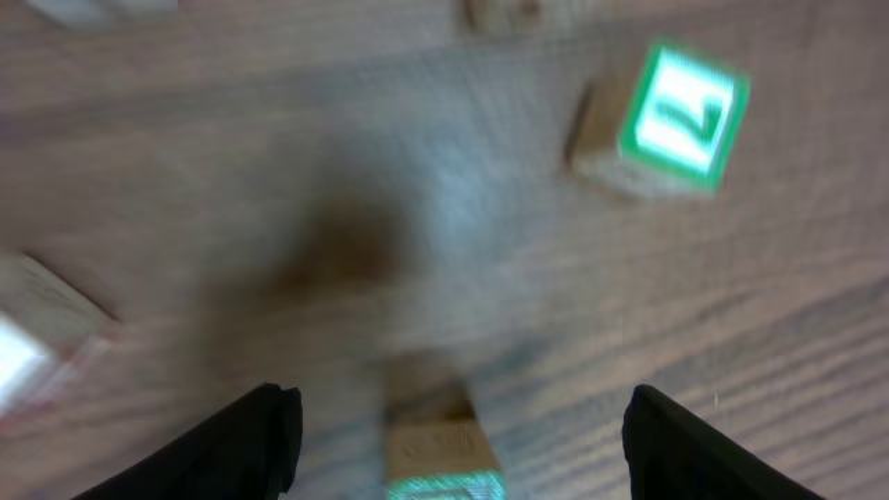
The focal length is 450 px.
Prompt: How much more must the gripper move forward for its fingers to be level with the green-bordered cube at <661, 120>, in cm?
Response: ~4.6cm.

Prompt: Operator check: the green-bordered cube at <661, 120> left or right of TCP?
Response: Right.

